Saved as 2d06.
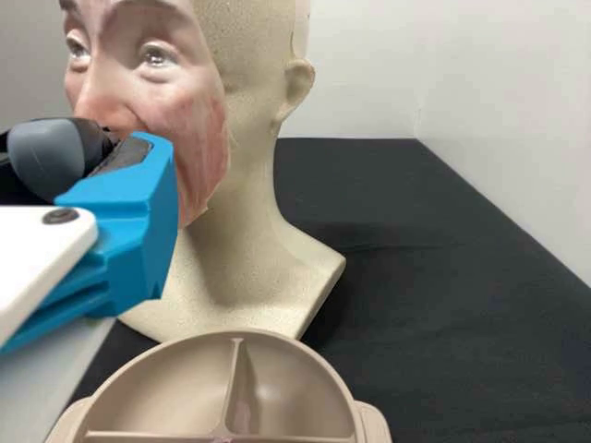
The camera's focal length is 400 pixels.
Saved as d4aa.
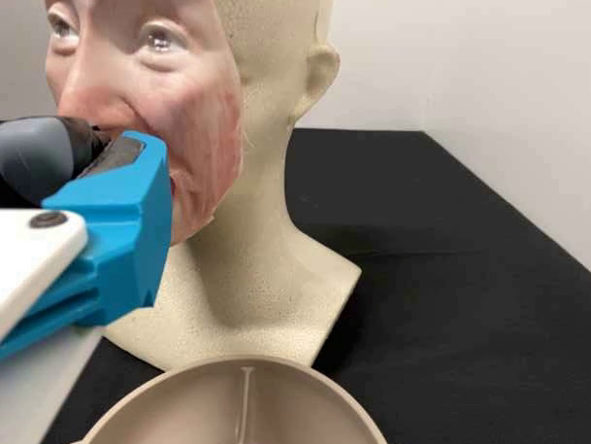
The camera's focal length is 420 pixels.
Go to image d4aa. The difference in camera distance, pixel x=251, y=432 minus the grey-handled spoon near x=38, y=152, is 7.6 inches.
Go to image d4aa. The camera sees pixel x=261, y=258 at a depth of 12.9 inches.
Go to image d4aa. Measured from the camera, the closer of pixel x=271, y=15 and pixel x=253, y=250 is pixel x=271, y=15.
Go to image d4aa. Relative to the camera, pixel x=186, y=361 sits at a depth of 13.1 inches.
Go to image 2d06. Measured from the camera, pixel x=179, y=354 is 12.4 inches away.
